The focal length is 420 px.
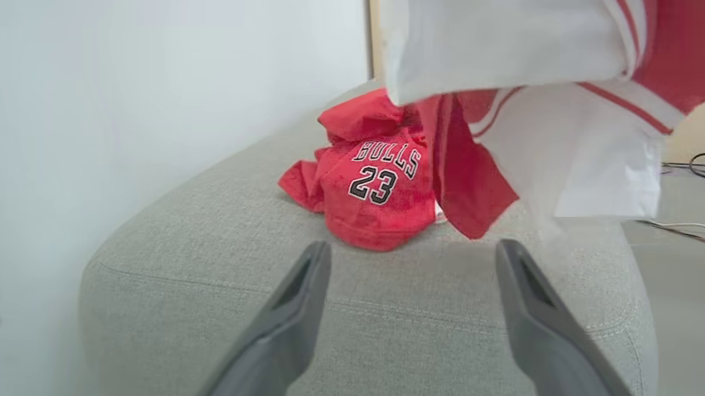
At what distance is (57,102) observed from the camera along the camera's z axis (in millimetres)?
485

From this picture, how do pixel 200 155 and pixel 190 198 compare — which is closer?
pixel 190 198

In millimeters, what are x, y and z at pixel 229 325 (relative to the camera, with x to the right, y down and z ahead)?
(-101, 105, 355)

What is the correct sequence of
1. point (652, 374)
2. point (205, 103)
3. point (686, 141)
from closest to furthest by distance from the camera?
point (652, 374) → point (205, 103) → point (686, 141)

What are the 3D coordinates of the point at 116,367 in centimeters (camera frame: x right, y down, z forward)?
(-21.9, 15.9, 40.7)

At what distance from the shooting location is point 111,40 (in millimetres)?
540

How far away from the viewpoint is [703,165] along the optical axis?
1.142 m

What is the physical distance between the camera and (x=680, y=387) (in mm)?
537

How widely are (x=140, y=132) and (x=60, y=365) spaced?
0.302 m

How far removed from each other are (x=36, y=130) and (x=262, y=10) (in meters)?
0.475

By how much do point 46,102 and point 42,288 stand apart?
202 millimetres

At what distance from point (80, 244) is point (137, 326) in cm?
20.4

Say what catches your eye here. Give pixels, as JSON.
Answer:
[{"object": "hanging garment", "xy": [544, 45]}]

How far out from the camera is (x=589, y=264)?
1.070 feet

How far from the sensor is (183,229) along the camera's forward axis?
416 mm

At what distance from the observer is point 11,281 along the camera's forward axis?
45.4 cm

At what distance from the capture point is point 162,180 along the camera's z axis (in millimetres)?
645

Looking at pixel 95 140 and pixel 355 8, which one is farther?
pixel 355 8
